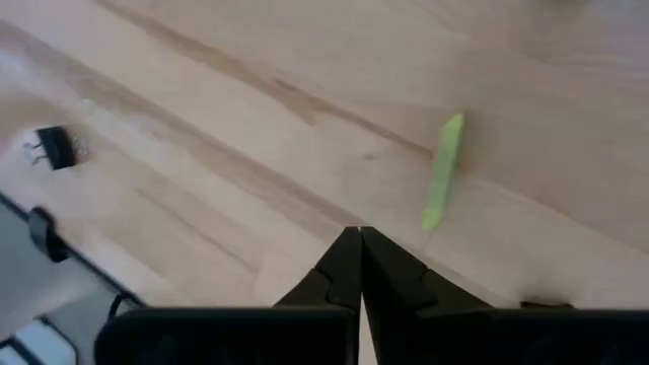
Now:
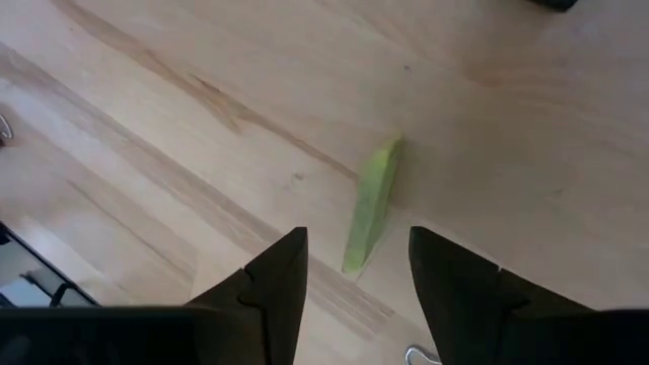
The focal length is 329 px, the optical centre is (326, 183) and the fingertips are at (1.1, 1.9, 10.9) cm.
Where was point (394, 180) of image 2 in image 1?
[460, 150]
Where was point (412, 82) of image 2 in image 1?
[473, 64]
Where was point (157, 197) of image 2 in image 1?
[227, 193]
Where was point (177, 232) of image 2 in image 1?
[245, 225]
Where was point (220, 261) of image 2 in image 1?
[287, 247]
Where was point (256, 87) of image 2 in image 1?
[331, 82]
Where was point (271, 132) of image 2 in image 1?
[344, 120]
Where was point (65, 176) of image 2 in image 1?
[135, 185]
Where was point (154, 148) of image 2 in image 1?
[230, 147]
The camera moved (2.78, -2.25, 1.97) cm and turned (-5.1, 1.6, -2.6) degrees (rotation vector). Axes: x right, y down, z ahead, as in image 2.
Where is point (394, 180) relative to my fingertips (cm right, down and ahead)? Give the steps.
Match in image 1: (460, 150)
Lens distortion: small
With the camera's turn undone = (460, 150) rotated by (5.1, -1.6, 2.6) degrees = (453, 127)
Parallax in x = 453 - 394 = 59 px
Pixels from centre = 453 - 326 = 127 px
Depth = (focal length * move right - pixels from centre * move ahead) / parallax = (329 * 2.78 - 127 * 1.97) / 59 = (914.62 - 250.19) / 59 = 664.43 / 59 = 11.3 cm
Right of the camera = (x - centre x) * depth / focal length = (394 - 326) * 11.3 / 329 = 2.3 cm
Down from the camera = (y - centre y) * depth / focal length = (180 - 183) * 11.3 / 329 = -0.1 cm
Offset = (right, down, depth) - fingertips = (2.3, -0.1, 11.3) - (1.1, 1.9, 10.9) = (1.2, -2.0, 0.4) cm
Between the fingers? maybe
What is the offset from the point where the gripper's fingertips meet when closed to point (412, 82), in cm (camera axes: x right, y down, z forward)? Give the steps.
Match in image 1: (473, 64)
Lens distortion: small
With the camera's turn undone = (473, 64) rotated by (5.1, -1.6, 2.6) degrees = (473, 38)
Parallax in x = 473 - 412 = 61 px
Pixels from centre = 473 - 326 = 147 px
Depth = (focal length * move right - pixels from centre * move ahead) / parallax = (329 * 2.78 - 147 * 1.97) / 61 = (914.62 - 289.59) / 61 = 625.03 / 61 = 10.2 cm
Right of the camera = (x - centre x) * depth / focal length = (412 - 326) * 10.2 / 329 = 2.7 cm
Down from the camera = (y - centre y) * depth / focal length = (82 - 183) * 10.2 / 329 = -3.1 cm
Offset = (right, down, depth) - fingertips = (2.7, -3.1, 10.2) - (1.1, 1.9, 10.9) = (1.6, -5.0, -0.7) cm
Between the fingers? no
